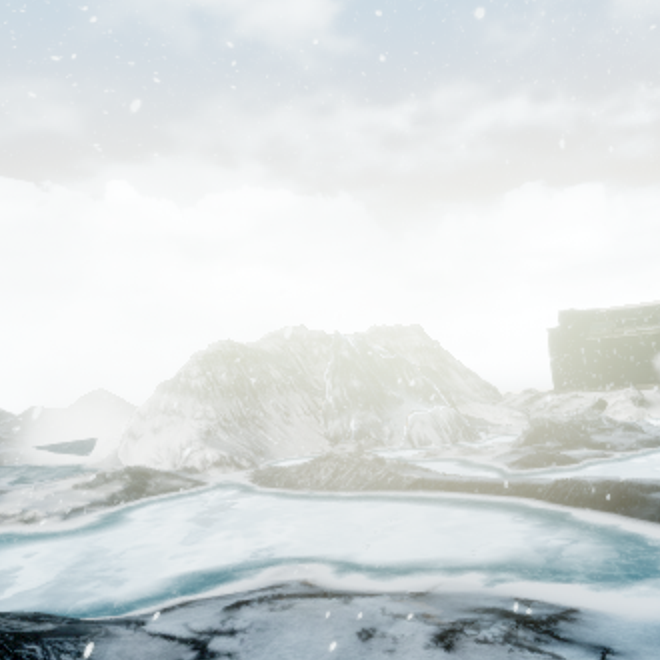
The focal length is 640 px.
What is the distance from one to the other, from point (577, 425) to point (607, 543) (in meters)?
11.1

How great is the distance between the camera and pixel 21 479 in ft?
87.6

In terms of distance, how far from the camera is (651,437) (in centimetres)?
2087

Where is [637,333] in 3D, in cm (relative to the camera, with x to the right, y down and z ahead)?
(1663, 14, 3499)

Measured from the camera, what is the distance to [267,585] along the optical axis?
1002 cm

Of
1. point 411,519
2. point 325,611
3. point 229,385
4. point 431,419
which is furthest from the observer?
point 229,385

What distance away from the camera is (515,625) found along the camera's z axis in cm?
685

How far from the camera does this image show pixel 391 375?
32.3m

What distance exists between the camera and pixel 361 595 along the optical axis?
8.58 m

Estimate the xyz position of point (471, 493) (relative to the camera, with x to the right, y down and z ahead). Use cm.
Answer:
(334, 386, 1553)

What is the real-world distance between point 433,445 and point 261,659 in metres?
18.8

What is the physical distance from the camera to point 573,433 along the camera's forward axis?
848 inches

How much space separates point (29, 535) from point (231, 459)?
27.2ft

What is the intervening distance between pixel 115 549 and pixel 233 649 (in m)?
8.02

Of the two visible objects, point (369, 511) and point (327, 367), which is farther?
point (327, 367)

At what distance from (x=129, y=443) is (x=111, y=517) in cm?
1010

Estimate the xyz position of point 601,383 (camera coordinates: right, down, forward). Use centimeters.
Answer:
(1505, 292, 3603)

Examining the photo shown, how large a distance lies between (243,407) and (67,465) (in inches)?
369

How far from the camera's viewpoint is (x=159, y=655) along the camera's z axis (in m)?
7.48

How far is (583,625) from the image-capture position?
7283 mm

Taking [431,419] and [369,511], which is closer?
[369,511]

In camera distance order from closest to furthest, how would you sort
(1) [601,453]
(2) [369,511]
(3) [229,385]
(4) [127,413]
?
1. (2) [369,511]
2. (1) [601,453]
3. (3) [229,385]
4. (4) [127,413]
